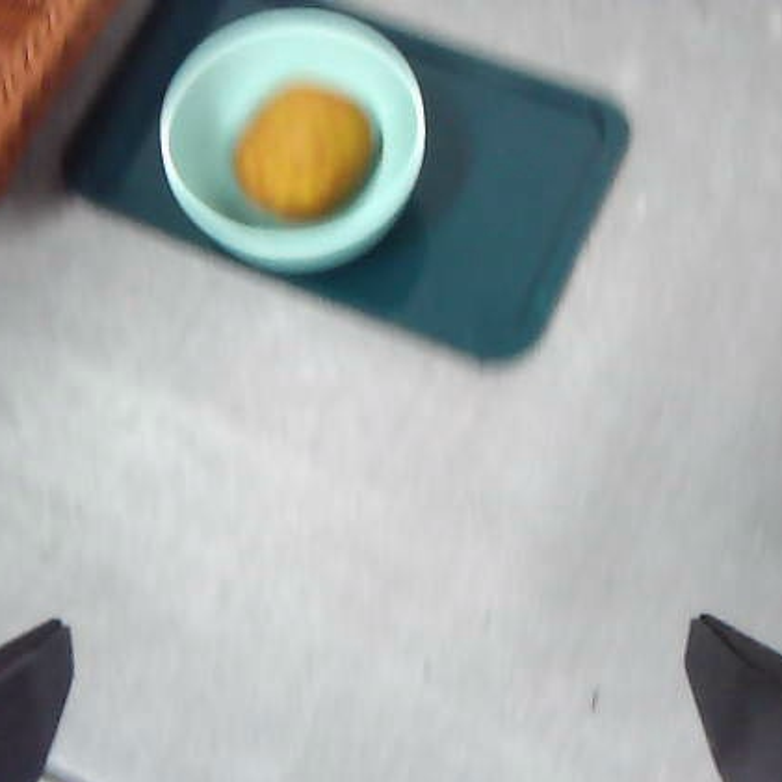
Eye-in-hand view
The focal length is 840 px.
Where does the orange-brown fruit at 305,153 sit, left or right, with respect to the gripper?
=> left
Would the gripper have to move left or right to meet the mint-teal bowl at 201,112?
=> left
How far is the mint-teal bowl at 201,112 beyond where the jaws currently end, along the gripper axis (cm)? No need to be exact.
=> 32 centimeters
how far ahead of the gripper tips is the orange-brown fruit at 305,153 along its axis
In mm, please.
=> 306 millimeters
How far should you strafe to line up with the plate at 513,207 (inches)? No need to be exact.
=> 3 inches to the right
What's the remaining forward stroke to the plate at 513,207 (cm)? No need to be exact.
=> 34 centimeters
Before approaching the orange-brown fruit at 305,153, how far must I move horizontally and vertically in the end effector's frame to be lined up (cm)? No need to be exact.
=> 3 centimeters to the left / 6 centimeters up
